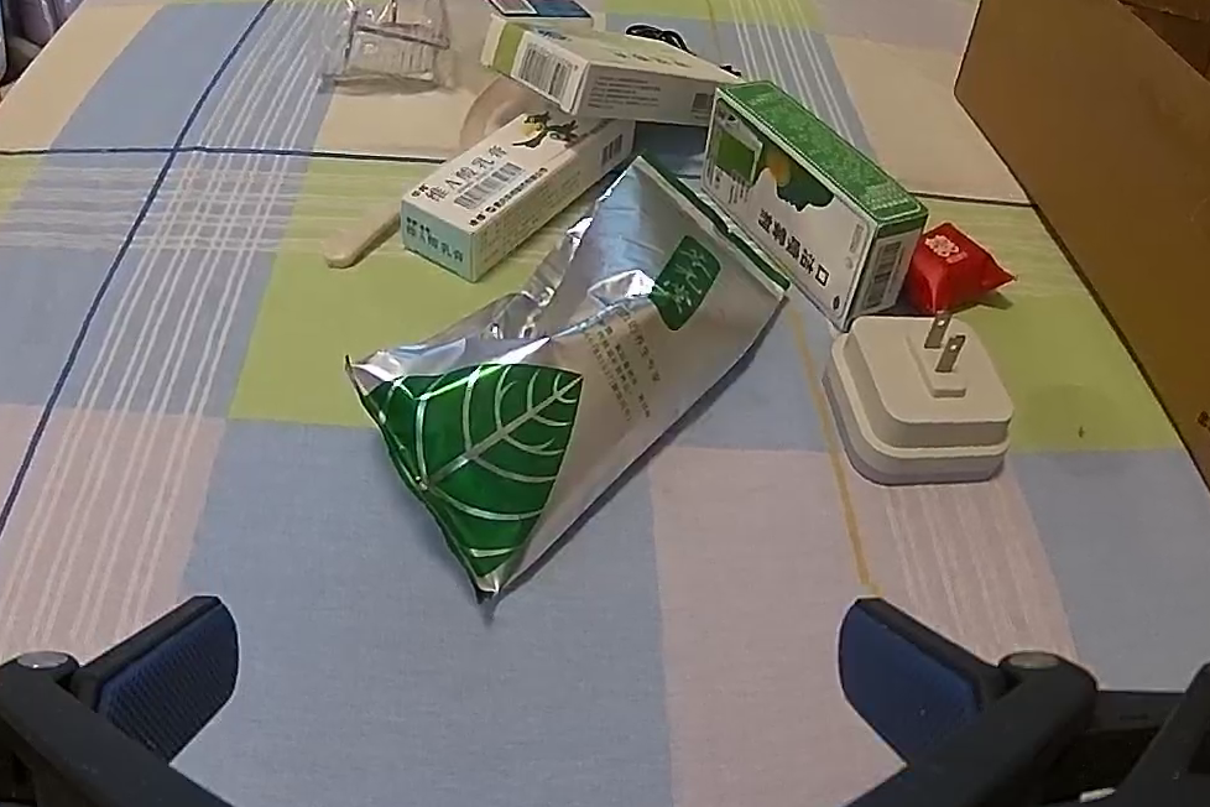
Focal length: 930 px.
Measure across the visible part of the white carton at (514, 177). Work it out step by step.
True size ~ 4.5 cm
Opposite edges: (484, 140), (547, 219)
Apparent size = sqrt((547 - 484)**2 + (219 - 140)**2) = 101 px
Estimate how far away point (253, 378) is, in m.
0.330
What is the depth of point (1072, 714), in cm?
7.9
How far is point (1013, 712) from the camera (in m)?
0.080
